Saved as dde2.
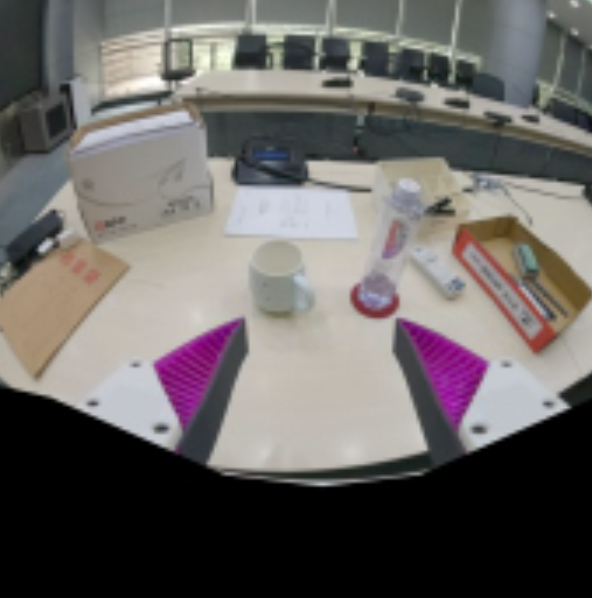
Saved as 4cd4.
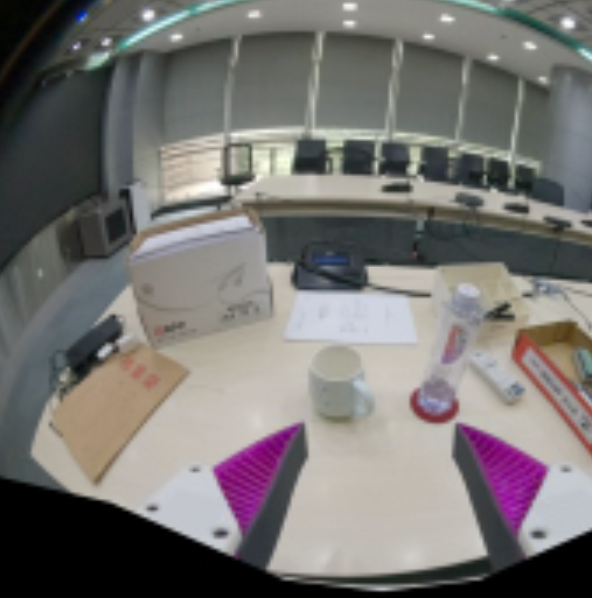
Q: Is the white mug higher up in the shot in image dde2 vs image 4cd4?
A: yes
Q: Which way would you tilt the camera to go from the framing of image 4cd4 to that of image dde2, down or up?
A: down
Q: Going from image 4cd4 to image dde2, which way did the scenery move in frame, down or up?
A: up
